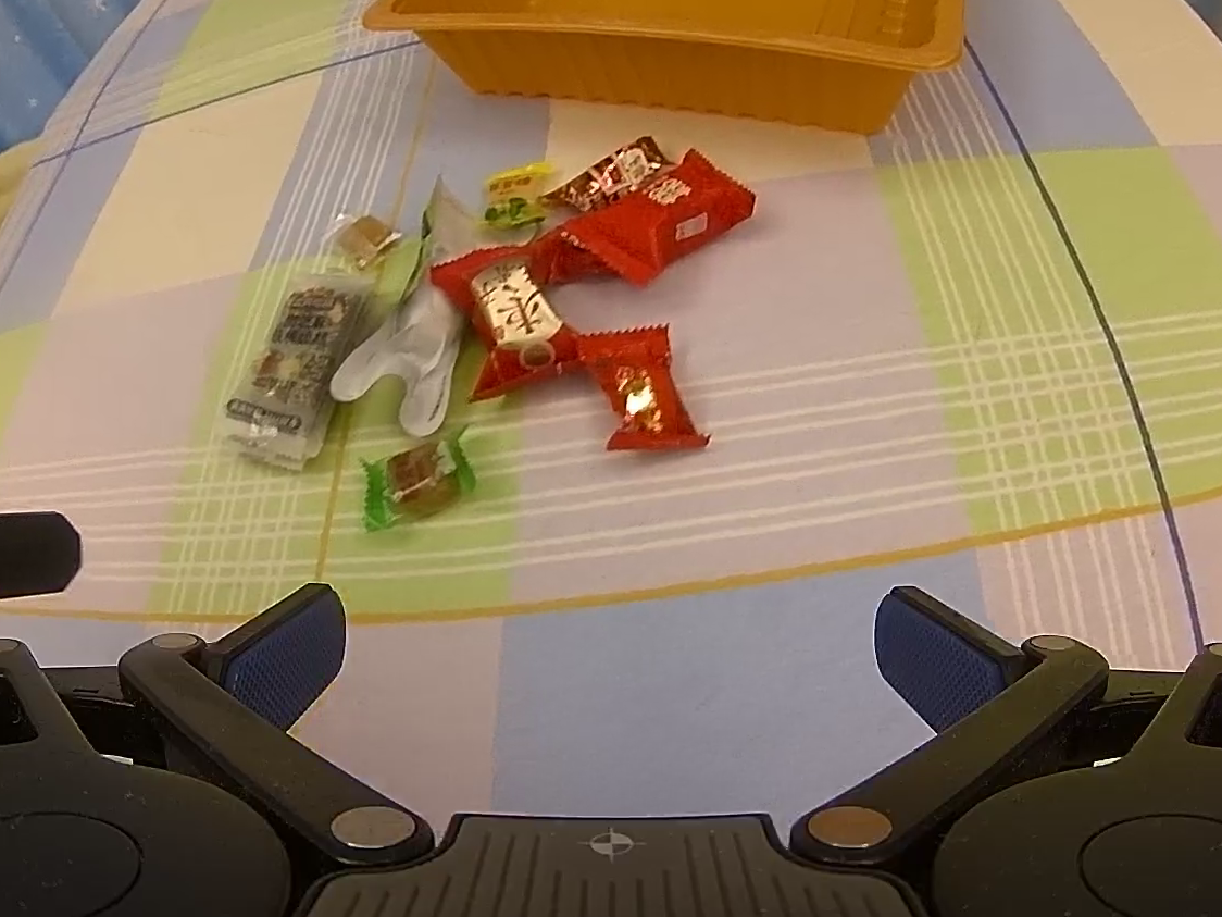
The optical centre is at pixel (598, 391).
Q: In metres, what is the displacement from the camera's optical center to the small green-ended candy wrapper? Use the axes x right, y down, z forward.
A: (-0.064, 0.027, 0.268)
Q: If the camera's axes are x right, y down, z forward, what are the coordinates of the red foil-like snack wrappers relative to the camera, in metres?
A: (0.020, -0.067, 0.295)
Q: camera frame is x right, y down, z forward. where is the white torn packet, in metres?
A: (-0.072, -0.014, 0.285)
